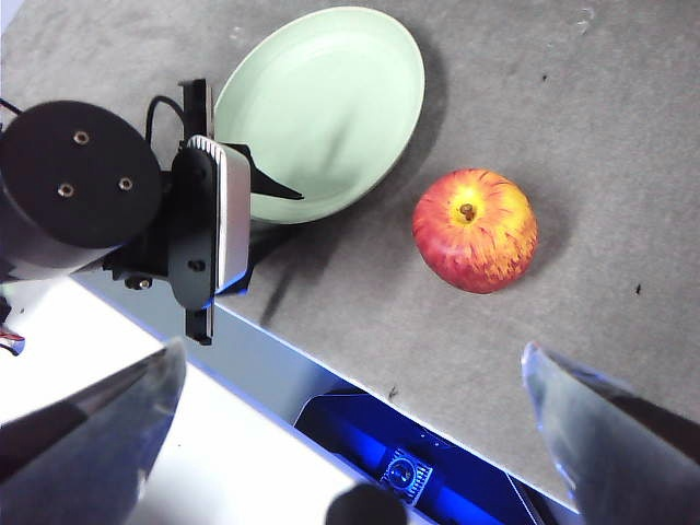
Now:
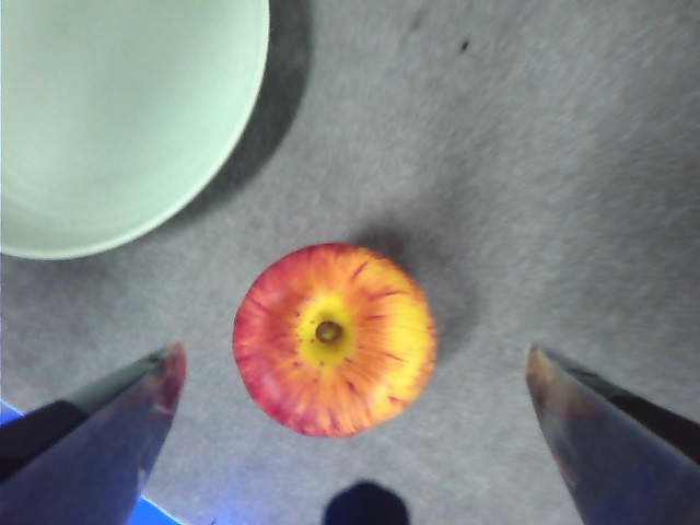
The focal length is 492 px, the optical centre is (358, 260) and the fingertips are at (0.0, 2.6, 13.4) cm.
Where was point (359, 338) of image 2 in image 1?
[485, 206]
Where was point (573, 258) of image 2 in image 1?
[633, 186]
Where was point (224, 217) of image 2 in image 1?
[396, 198]
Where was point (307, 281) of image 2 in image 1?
[454, 184]
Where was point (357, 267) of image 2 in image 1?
[482, 174]
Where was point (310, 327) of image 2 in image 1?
[456, 208]
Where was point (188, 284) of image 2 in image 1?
[374, 240]
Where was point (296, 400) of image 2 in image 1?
[451, 243]
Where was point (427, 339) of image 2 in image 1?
[527, 209]
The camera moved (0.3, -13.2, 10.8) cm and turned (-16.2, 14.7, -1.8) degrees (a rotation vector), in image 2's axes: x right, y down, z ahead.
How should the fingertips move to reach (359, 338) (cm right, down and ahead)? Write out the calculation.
In image 1: (485, 206)
Lens distortion: small
Corrected for the turn = (485, 206) rotated by (16.2, -14.7, 1.8) degrees = (364, 63)
Parallax in y = 63 − 338 = -275 px
Pixels from centre = 63 − 260 = -197 px
Depth = (focal length × move down − pixels from centre × move ahead) / parallax = (492 × (-13.2) − (-197) × 10.8) / (-275) = (-6494.4 − (-2127.6)) / (-275) = -4366.8 / (-275) = 15.9 cm
Right of the camera = (x − centre x) × depth / focal length = (359 − 358) × 15.9 / 492 = 0.0 cm
Down from the camera = (y − centre y) × depth / focal length = (338 − 260) × 15.9 / 492 = 2.5 cm
From the fingertips = (right, down, depth) − fingertips = (0.0, 2.5, 15.9) − (0.0, 2.6, 13.4) = (0.0, -0.1, 2.5) cm
Between the fingers? no
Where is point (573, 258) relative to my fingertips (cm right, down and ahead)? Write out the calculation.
In image 1: (633, 186)
Lens distortion: small
Corrected for the turn = (633, 186) rotated by (16.2, -14.7, 1.8) degrees = (504, 56)
Parallax in y = 56 − 258 = -202 px
Pixels from centre = 56 − 260 = -204 px
Depth = (focal length × move down − pixels from centre × move ahead) / parallax = (492 × (-13.2) − (-204) × 10.8) / (-202) = (-6494.4 − (-2203.2)) / (-202) = -4291.2 / (-202) = 21.2 cm
Right of the camera = (x − centre x) × depth / focal length = (573 − 358) × 21.2 / 492 = 9.3 cm
Down from the camera = (y − centre y) × depth / focal length = (258 − 260) × 21.2 / 492 = -0.1 cm
From the fingertips = (right, down, depth) − fingertips = (9.3, -0.1, 21.2) − (0.0, 2.6, 13.4) = (9.3, -2.7, 7.8) cm
Between the fingers? no
